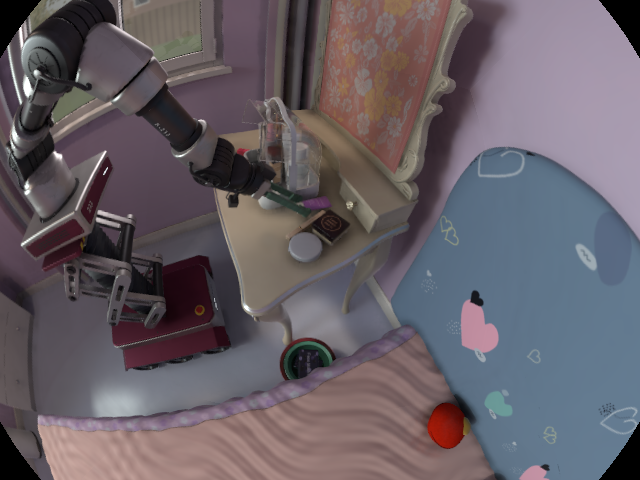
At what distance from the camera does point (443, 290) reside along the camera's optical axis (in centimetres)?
57.6

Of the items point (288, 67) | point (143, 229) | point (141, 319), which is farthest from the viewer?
point (143, 229)

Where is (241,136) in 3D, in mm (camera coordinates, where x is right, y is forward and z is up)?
(-336, 839, 444)

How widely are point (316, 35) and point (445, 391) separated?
4.990 ft

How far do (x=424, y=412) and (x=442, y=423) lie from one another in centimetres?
9.3

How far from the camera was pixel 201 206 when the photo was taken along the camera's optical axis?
52.72 inches

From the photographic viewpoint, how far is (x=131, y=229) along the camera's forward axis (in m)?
0.560

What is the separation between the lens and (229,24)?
0.592 meters

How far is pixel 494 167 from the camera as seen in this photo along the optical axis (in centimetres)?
34.0

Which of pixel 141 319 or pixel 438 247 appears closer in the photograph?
pixel 438 247

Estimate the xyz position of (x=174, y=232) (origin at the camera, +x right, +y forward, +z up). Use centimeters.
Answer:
(-104.7, 135.9, 5.4)

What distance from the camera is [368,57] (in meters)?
0.456

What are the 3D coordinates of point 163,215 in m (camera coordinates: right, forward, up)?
(-1.048, 1.224, 0.164)

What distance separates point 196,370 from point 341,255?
102.2 cm

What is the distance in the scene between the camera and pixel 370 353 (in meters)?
0.690

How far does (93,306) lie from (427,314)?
6.616 ft

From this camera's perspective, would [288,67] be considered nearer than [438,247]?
No

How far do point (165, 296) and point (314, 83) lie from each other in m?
1.228

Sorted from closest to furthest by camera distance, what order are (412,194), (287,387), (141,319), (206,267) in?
(412,194), (287,387), (141,319), (206,267)

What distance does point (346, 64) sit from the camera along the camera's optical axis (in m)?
0.539

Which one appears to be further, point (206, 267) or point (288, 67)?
point (206, 267)

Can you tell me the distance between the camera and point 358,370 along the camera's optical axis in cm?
64.1

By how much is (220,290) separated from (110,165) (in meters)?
0.921
